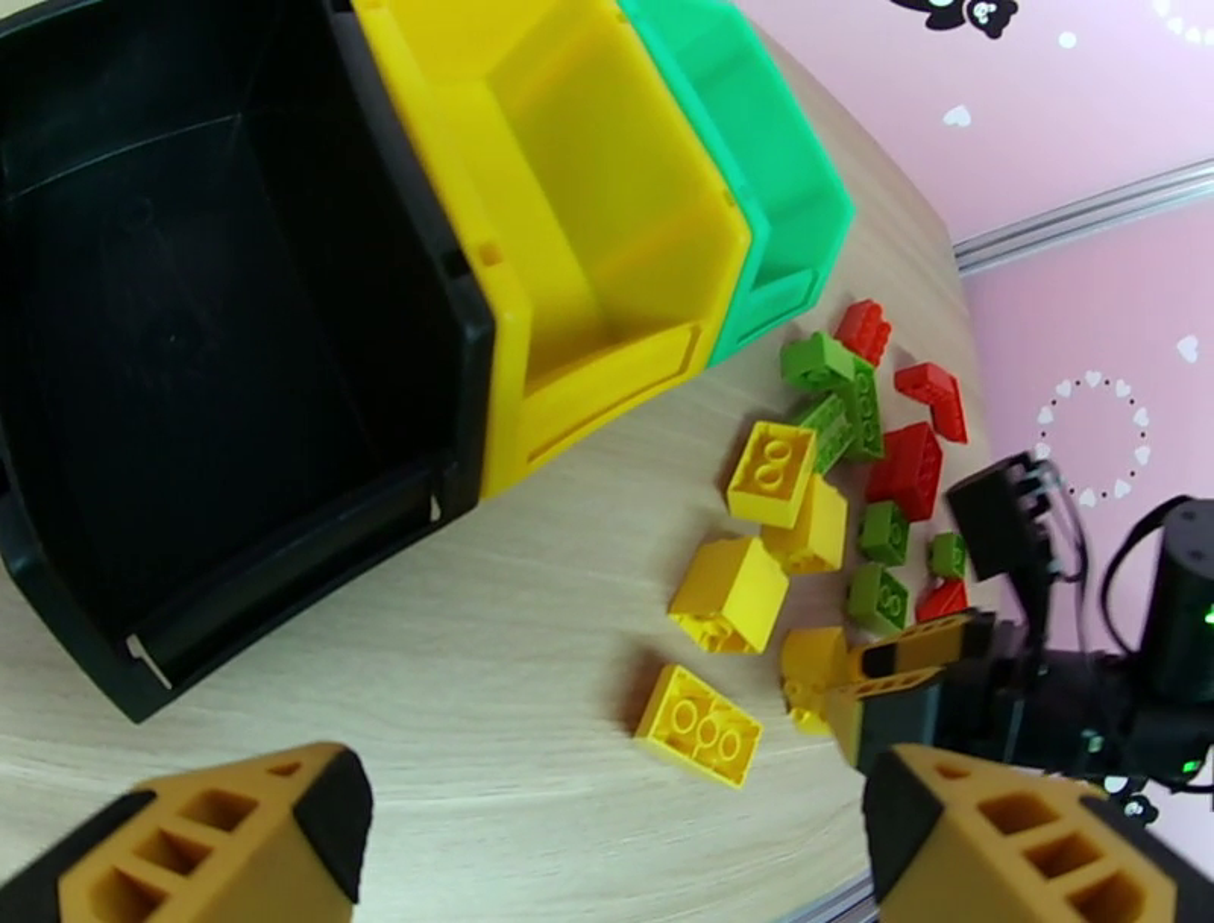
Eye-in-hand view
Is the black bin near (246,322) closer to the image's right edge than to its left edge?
no
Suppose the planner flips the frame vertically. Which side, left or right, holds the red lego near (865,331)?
right
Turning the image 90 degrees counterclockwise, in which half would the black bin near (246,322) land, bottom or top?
bottom
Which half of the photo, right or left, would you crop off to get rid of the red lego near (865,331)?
right
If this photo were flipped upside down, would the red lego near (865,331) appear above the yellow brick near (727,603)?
no
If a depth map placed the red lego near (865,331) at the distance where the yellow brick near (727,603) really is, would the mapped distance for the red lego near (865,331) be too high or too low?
too low
